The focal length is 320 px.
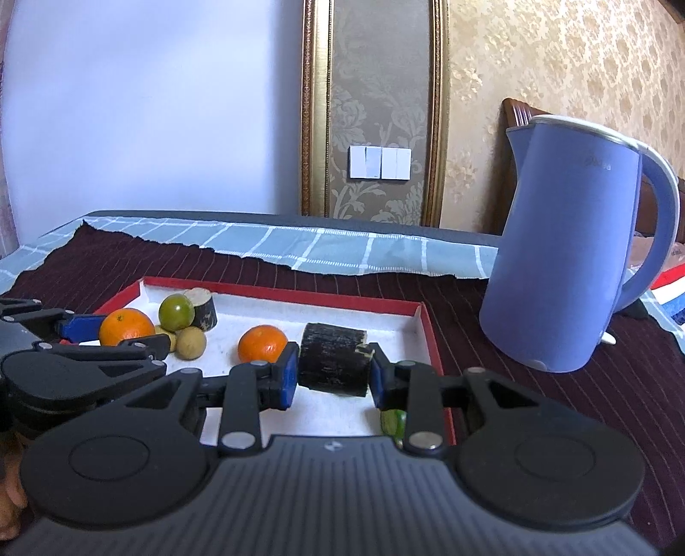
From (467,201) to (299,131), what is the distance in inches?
22.63

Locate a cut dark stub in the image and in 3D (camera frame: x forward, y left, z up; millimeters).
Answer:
(204, 314), at (290, 123, -43)

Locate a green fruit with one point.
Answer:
(176,311)

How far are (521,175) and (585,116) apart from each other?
1.146 meters

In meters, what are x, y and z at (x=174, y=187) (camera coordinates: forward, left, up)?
(0.900, 0.495, 0.263)

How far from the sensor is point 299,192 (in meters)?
0.850

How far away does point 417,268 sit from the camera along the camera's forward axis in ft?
1.484

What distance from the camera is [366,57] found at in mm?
717

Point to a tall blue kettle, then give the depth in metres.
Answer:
[570,244], 0.213 metres

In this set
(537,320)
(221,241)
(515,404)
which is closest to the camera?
(515,404)

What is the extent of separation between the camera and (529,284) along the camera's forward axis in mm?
251

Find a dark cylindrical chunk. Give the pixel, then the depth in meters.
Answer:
(334,362), 0.124 meters

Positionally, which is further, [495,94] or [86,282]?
[495,94]

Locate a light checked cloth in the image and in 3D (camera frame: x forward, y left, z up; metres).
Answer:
(343, 252), at (0.494, -0.018, 0.028)

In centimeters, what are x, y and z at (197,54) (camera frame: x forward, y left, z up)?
(73.3, 40.1, 64.8)

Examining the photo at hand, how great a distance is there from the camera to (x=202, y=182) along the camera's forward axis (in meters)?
0.905

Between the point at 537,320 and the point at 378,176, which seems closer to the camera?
the point at 537,320

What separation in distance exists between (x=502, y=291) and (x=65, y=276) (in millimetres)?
618

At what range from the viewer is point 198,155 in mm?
869

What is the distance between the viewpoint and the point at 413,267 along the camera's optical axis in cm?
45.6

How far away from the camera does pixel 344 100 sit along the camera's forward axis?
0.763 meters

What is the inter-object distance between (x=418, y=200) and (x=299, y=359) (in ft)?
2.788
